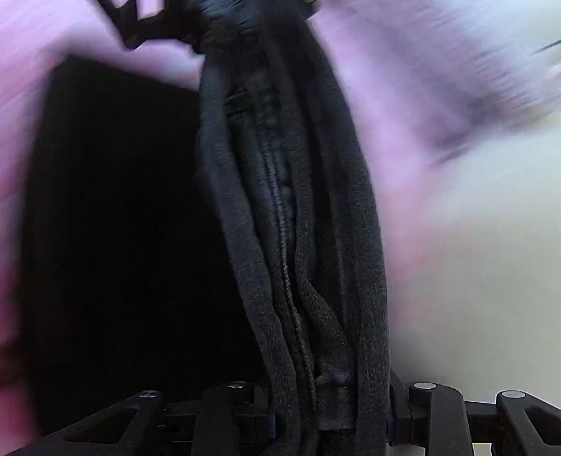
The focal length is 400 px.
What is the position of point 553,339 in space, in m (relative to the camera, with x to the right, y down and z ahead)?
(0.266, 0.103, 0.314)

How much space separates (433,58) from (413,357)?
1.988 feet

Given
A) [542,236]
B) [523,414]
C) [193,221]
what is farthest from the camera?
[542,236]

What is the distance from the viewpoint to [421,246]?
55.4 centimetres

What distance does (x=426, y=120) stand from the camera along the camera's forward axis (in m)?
0.792

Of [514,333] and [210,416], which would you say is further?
[514,333]

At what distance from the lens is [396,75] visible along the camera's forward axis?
0.770 m

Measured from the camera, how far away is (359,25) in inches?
29.23

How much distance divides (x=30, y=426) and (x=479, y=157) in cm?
79.9

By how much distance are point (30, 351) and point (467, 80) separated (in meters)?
0.822

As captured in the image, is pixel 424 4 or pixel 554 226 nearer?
pixel 554 226

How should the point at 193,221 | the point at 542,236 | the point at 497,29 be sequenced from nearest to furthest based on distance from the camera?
the point at 193,221
the point at 542,236
the point at 497,29

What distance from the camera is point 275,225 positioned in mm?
104

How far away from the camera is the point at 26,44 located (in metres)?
0.246

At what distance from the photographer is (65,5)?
0.943 ft

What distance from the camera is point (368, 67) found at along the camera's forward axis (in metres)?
0.750

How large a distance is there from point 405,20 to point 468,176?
13.26 inches

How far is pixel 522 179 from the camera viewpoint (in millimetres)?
575

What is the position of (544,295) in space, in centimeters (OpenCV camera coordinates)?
(28.8, 6.8, 36.4)

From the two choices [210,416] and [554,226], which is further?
[554,226]

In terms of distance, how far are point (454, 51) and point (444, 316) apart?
54.8 cm

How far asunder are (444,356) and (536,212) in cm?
28.0

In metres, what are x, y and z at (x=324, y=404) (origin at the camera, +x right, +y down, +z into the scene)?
(0.011, 0.045, 0.095)
